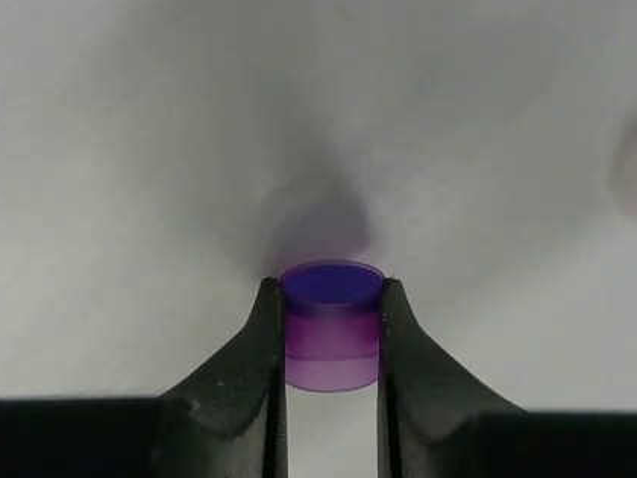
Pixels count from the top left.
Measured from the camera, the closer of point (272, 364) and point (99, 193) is point (272, 364).
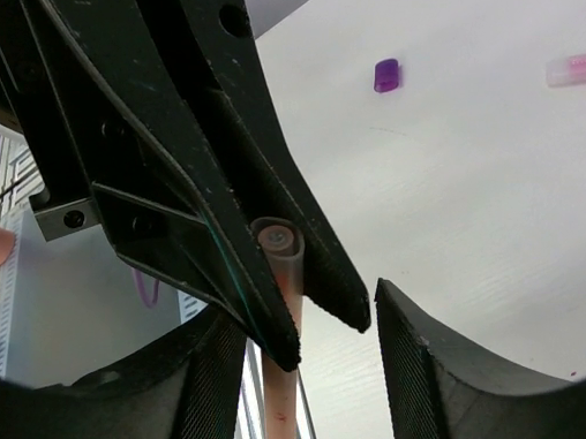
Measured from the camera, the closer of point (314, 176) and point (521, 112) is point (521, 112).
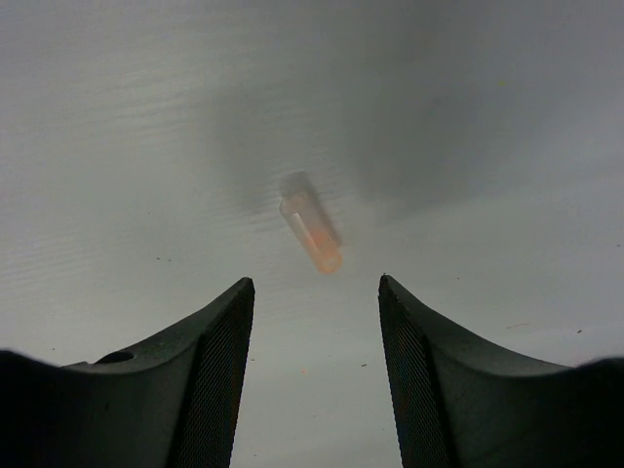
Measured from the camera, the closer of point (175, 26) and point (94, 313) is point (175, 26).
